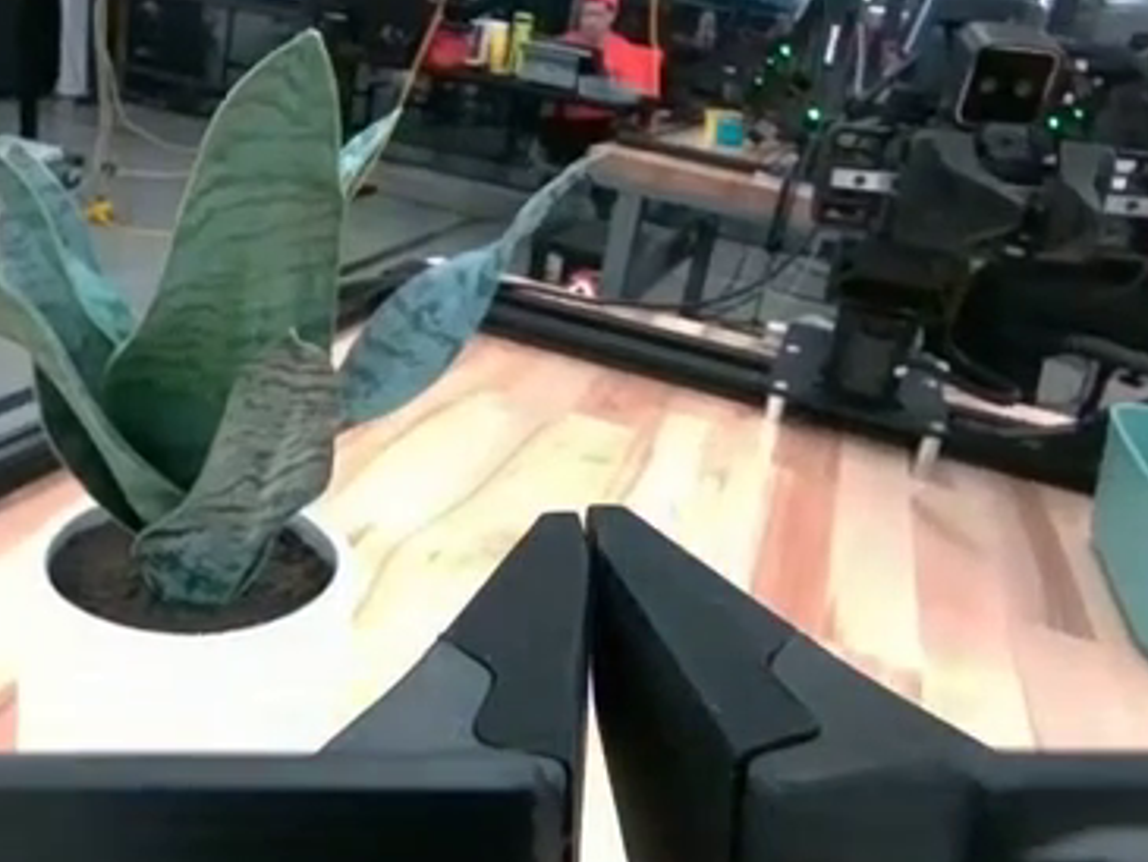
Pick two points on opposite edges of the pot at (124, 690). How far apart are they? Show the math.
Physical size ≈ 9.2 cm
Edges: (21, 630), (351, 636)
Apparent size = √((351 − 21)² + (636 − 630)²) = 330 px
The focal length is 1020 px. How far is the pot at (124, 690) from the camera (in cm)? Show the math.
Distance from the camera = focal length × physical size ÷ apparent size = 1020 × 9.2 ÷ 330 = 28.4 cm
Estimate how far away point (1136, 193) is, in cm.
53.6
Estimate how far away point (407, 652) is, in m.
0.40
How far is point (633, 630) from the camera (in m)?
0.09
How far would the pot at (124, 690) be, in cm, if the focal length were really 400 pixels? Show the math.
Distance from the camera = focal length × physical size ÷ apparent size = 400 × 9.2 ÷ 330 = 11.2 cm
